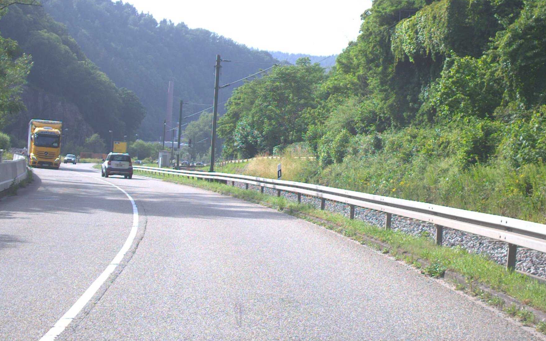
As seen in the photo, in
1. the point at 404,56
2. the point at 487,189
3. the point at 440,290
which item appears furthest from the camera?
the point at 404,56

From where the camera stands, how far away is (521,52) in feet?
130

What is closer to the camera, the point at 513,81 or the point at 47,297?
the point at 47,297

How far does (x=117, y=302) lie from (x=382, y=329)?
9.85 ft

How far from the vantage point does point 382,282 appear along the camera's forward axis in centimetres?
1336

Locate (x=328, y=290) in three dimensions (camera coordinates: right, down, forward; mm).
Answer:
(653, 1393, 12545)

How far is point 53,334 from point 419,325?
11.0ft

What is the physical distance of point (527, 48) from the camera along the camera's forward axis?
39795 millimetres

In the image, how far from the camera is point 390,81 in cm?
6513

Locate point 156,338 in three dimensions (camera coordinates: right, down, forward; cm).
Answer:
(-98, 139, 895)

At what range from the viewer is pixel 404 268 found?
50.0 feet

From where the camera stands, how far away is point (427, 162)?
42.4 m

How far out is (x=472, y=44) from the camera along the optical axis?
5006cm

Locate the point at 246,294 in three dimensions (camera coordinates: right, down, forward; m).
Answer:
(-0.30, 1.38, 12.03)

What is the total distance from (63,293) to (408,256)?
6.29m

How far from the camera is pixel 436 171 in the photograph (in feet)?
128

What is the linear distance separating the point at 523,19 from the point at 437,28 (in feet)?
16.5

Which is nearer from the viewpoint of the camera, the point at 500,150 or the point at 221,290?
the point at 221,290

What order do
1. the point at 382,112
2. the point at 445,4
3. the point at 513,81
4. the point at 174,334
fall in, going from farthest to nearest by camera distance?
1. the point at 382,112
2. the point at 445,4
3. the point at 513,81
4. the point at 174,334

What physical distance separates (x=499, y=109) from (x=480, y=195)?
13357 mm

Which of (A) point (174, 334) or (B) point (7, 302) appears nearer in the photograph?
(A) point (174, 334)

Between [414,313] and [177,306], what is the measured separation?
2402 mm

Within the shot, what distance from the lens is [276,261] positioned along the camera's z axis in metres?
15.8
